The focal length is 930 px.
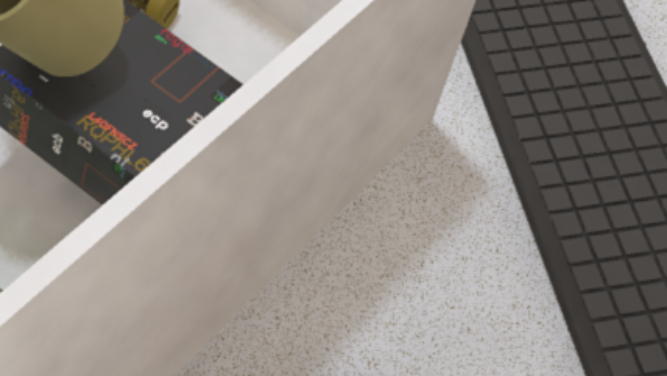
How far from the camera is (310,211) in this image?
56.6 centimetres

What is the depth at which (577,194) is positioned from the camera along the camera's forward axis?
24.87 inches

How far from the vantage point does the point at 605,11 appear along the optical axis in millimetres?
718

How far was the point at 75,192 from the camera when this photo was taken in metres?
0.604

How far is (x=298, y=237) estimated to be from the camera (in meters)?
0.581

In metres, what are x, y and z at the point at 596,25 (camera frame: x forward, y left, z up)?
(0.710, -0.191, 0.119)

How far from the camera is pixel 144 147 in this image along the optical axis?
0.528 meters

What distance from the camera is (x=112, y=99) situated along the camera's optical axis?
540 millimetres

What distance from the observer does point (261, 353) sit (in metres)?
0.566

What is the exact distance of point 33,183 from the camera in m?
0.604
